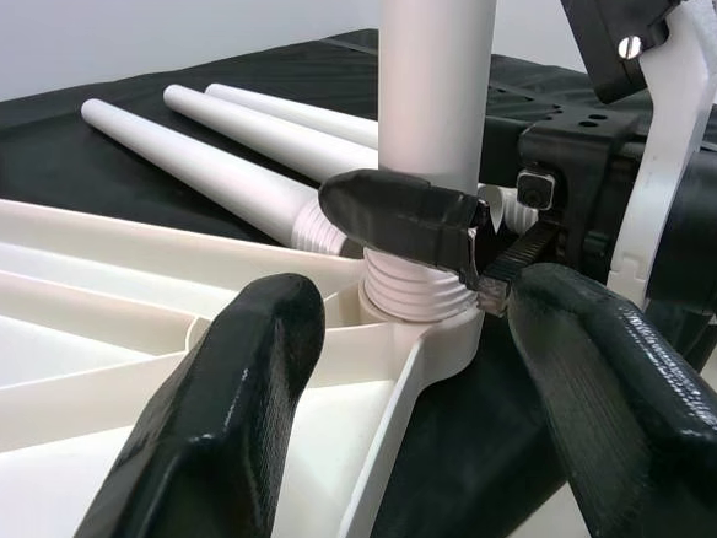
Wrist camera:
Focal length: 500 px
Query: Depth to the surface at 609,176, please.
(1) 84 mm
(2) 139 mm
Result: (2)
Query: Which is the more distant of the surface at 528,149 and the surface at 639,205?
(1) the surface at 639,205
(2) the surface at 528,149
Result: (2)
Query: Estimate depth: the surface at 389,354.
(1) 193 mm
(2) 124 mm
Result: (1)
